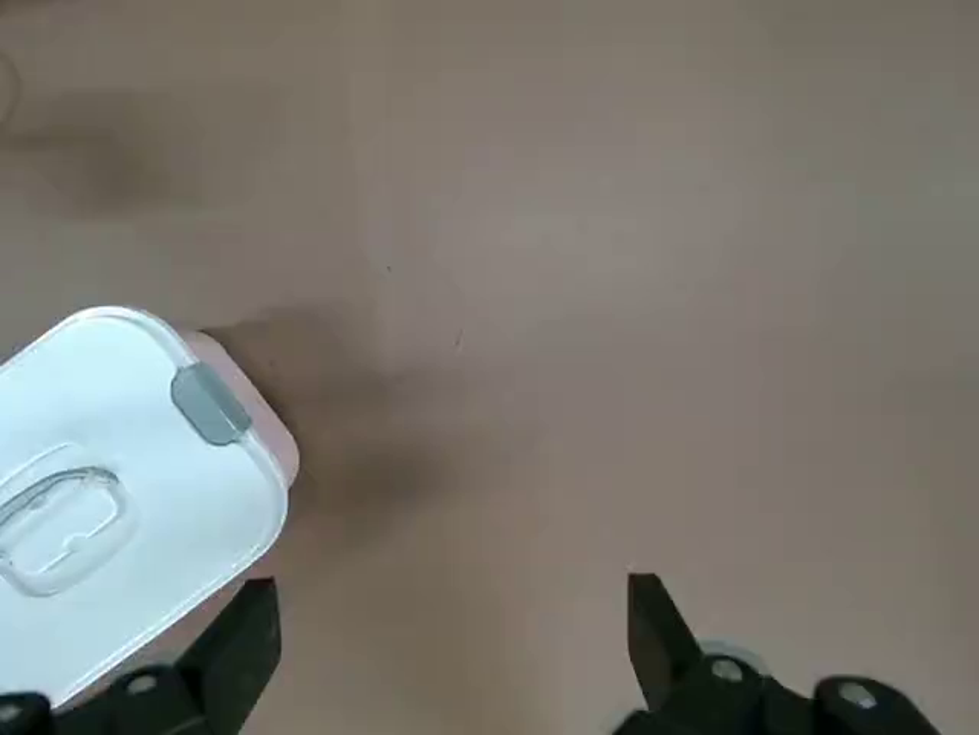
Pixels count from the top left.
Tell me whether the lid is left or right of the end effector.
left

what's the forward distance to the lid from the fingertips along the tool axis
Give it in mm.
about 306 millimetres

